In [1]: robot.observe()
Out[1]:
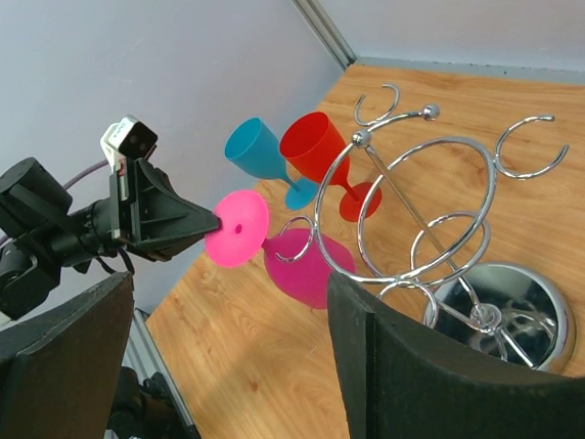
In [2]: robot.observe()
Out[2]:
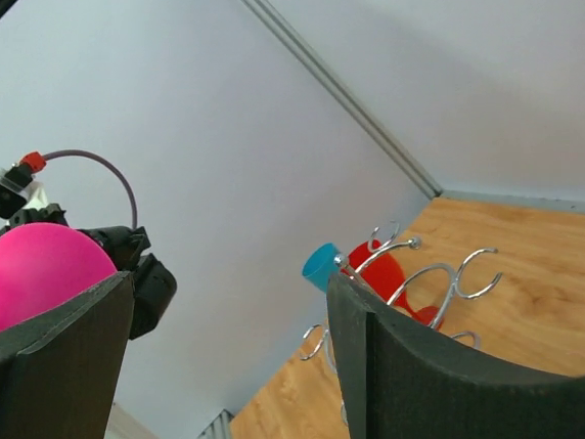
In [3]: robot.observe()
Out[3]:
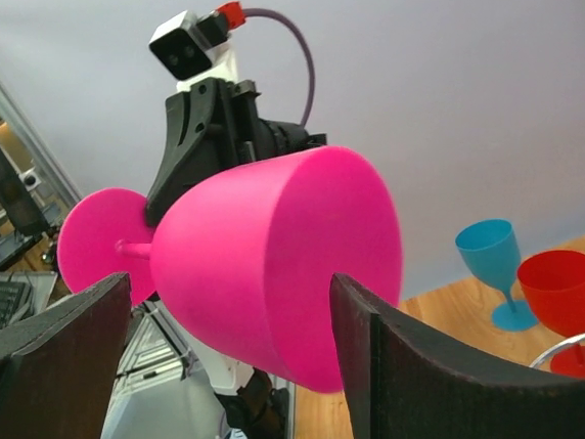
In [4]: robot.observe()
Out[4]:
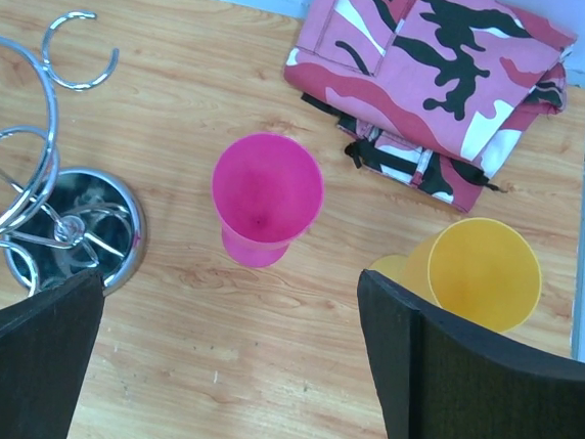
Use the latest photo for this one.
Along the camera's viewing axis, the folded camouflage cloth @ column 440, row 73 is 46.6 centimetres out.
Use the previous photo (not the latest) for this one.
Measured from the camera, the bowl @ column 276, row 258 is 13.3 centimetres away.
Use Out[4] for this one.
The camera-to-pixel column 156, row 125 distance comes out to 49.1 centimetres.
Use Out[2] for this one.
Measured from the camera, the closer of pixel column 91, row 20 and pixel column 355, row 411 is pixel column 355, row 411.
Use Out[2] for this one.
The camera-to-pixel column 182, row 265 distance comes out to 97.7 centimetres.
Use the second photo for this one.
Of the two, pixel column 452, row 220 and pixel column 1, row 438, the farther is pixel column 452, row 220.
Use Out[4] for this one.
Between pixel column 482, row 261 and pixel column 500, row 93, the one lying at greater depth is pixel column 500, row 93.
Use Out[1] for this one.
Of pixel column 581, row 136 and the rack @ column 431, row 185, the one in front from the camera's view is pixel column 581, row 136.
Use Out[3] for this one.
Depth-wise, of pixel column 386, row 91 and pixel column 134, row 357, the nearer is pixel column 386, row 91.
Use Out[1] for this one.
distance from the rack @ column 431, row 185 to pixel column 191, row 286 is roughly 49.0 centimetres
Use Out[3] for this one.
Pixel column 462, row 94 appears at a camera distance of 81.7 centimetres.
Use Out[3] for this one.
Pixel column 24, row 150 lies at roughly 88.3 centimetres from the camera.
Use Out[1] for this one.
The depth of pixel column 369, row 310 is 10.5 centimetres.
